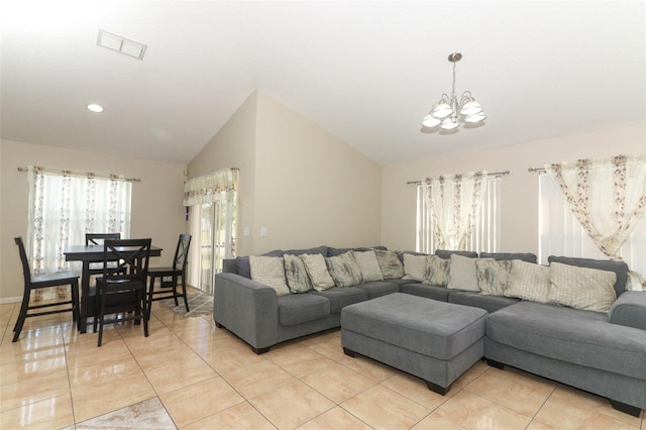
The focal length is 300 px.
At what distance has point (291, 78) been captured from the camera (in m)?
3.51

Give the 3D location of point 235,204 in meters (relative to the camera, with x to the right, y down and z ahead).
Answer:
(-1.23, -0.15, 4.23)

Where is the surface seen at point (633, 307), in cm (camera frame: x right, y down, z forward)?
(242, 72, 233)

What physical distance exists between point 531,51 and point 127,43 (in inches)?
147

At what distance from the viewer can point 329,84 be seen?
353cm

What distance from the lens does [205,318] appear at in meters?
3.86

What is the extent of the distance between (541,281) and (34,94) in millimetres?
6030

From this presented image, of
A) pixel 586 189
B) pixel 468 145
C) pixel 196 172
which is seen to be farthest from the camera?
pixel 196 172

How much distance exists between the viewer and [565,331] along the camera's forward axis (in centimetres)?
223

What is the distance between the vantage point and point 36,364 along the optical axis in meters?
2.52

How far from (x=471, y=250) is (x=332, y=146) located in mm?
2621

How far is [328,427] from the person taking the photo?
1.81 m

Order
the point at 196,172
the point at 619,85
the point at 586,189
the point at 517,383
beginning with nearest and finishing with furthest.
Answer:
the point at 517,383 → the point at 619,85 → the point at 586,189 → the point at 196,172

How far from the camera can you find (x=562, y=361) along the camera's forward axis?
223 centimetres

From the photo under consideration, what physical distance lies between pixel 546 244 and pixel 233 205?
414cm

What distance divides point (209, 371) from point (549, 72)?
403cm

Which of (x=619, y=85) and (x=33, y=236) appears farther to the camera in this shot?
(x=33, y=236)

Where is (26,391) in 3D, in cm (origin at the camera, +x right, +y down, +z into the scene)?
(-212, 126, 214)

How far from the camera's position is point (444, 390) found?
2.16 metres

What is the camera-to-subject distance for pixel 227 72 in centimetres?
346

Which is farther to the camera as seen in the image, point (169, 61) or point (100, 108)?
point (100, 108)

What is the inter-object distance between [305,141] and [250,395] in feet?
10.7

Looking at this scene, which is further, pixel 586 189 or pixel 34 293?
pixel 34 293
